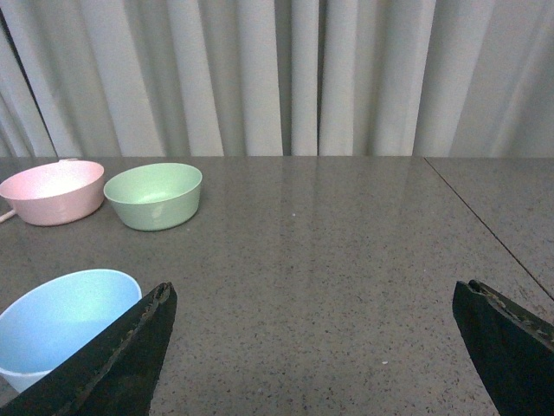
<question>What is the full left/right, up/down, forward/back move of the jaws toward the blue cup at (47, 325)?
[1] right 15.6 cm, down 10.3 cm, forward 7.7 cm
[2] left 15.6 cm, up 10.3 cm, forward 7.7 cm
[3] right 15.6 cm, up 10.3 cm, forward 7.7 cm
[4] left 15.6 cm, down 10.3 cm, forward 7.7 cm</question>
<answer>[4]</answer>
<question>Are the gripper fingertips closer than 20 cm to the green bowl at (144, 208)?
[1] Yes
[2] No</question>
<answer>[2]</answer>
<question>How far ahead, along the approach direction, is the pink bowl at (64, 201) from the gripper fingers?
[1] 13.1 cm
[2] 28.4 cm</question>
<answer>[2]</answer>
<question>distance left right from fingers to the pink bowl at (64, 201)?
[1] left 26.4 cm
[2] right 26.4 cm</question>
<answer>[1]</answer>
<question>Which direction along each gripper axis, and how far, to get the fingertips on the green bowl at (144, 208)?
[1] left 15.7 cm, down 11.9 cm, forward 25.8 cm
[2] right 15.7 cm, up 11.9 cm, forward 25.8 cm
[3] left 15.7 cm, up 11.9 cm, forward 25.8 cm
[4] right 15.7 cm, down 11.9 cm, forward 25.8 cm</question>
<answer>[1]</answer>
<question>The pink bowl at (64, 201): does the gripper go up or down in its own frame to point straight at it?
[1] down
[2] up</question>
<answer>[1]</answer>
